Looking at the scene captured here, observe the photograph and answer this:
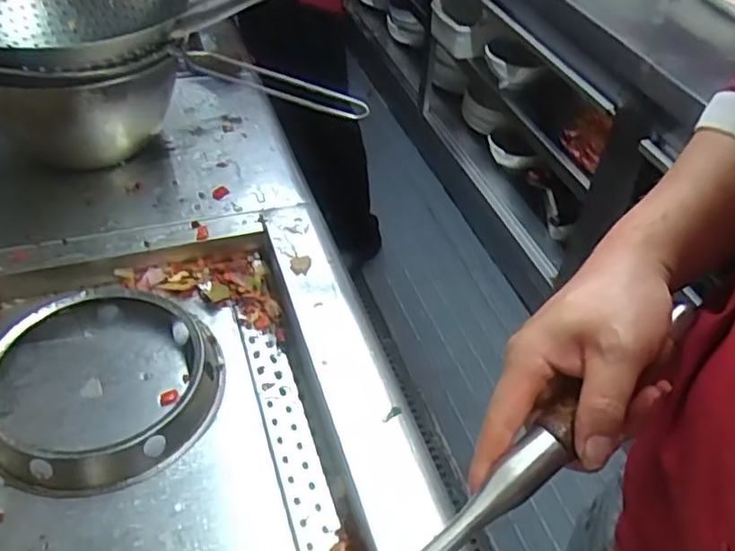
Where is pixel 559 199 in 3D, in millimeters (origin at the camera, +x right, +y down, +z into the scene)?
(503, -198, 1716)

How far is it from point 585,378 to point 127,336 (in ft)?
1.77

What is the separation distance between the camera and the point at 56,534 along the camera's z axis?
560 mm

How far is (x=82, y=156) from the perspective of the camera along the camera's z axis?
861mm

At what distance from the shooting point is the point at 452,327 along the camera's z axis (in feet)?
5.88

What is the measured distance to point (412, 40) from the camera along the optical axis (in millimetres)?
2749

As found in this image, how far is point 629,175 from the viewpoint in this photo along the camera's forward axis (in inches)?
52.77

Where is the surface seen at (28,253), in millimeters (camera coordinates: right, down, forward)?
(-396, -26, 752)

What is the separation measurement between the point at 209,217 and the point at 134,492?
35.0 centimetres

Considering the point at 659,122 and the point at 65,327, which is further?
the point at 659,122

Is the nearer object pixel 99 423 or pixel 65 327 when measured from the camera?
pixel 99 423

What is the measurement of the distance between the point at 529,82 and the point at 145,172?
4.024ft

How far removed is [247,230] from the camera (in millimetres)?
813

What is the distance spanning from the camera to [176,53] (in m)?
0.83

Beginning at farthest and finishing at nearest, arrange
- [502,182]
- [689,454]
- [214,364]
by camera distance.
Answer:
[502,182] → [214,364] → [689,454]

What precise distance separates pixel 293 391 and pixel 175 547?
19.1 centimetres

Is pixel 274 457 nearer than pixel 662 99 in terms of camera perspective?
Yes

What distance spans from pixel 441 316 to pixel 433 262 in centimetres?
17.6

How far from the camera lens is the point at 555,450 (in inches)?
13.77

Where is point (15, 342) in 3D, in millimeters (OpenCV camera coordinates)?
(-369, 70, 676)

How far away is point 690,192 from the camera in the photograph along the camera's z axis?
1.248ft

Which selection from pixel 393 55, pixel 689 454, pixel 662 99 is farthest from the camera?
pixel 393 55

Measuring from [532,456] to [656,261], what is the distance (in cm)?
12.8
